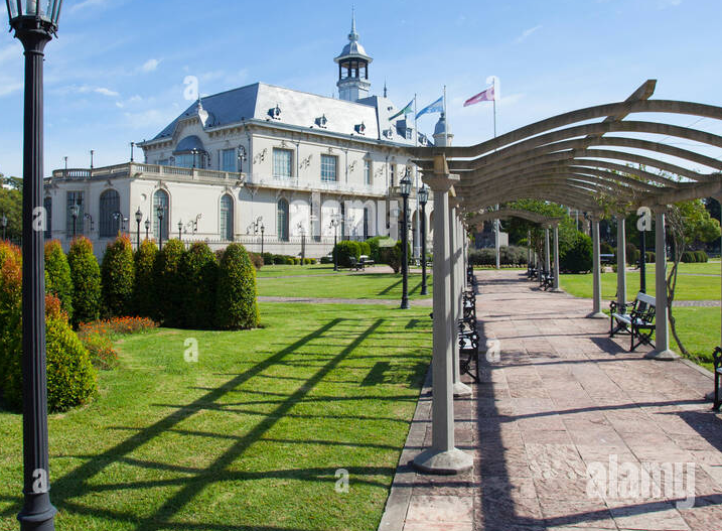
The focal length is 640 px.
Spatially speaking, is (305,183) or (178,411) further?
(305,183)

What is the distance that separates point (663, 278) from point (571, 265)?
83.3 feet

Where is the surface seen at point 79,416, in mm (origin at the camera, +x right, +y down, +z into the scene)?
(-3218, 1718, 7200)

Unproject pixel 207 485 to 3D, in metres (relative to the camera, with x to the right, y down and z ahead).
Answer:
(-1.26, 1.80, 5.23)

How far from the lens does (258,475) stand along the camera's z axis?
5.45 metres

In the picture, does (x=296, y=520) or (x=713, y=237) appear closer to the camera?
(x=296, y=520)

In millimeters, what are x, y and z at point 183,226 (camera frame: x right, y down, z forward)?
(-14630, -3238, 52264)

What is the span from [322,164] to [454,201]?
5587cm

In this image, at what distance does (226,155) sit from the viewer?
59.7 metres

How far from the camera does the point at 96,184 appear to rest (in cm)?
4959

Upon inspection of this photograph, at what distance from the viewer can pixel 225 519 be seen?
4.53m

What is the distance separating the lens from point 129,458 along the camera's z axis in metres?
5.85

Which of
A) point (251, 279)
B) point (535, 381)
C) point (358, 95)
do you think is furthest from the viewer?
point (358, 95)

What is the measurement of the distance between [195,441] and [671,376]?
22.0 ft

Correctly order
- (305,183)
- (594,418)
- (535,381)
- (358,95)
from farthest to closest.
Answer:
(358,95), (305,183), (535,381), (594,418)

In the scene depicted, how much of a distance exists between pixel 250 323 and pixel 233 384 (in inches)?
219

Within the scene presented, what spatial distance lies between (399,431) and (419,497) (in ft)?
5.86

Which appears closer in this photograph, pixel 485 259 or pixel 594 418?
pixel 594 418

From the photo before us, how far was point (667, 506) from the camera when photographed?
477cm

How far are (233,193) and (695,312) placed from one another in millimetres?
44825

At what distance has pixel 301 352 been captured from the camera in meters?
11.4

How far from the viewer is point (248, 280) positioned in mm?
14260

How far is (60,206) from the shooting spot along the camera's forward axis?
50.4 meters
